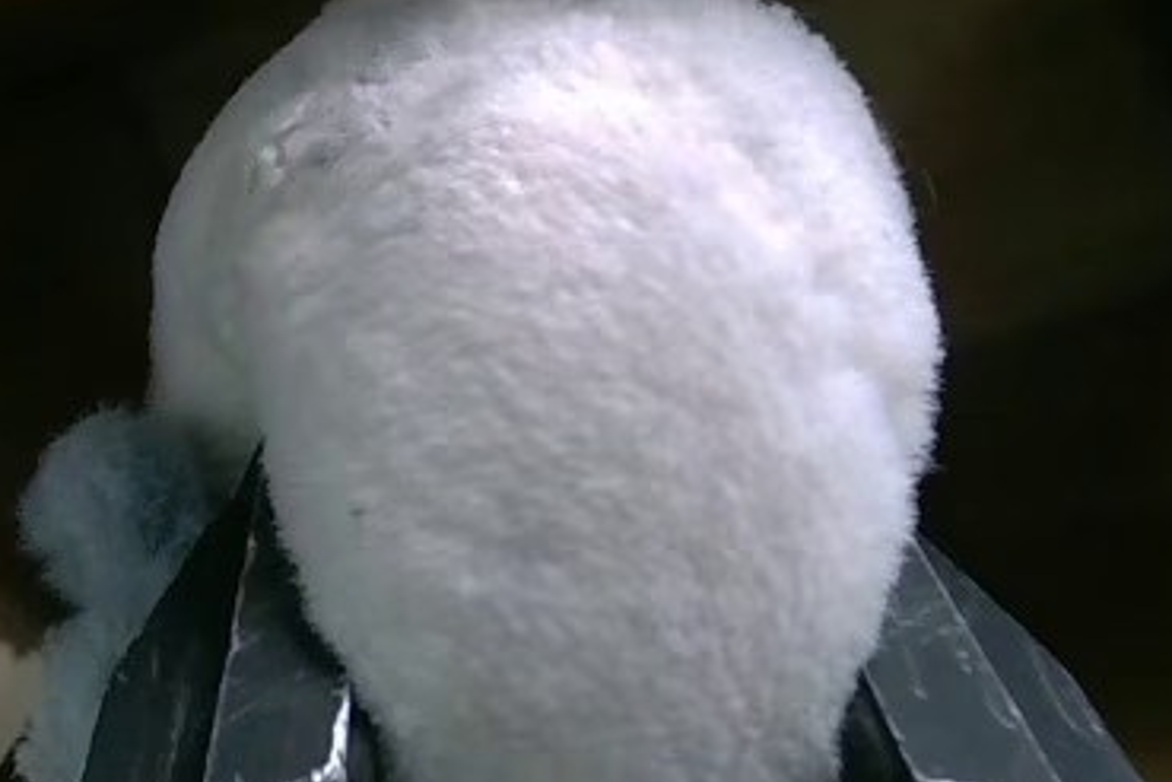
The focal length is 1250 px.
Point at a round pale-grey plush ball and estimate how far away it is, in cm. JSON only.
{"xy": [557, 424], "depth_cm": 6.0}
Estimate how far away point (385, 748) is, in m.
0.061
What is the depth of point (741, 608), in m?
0.060
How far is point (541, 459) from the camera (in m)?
0.060
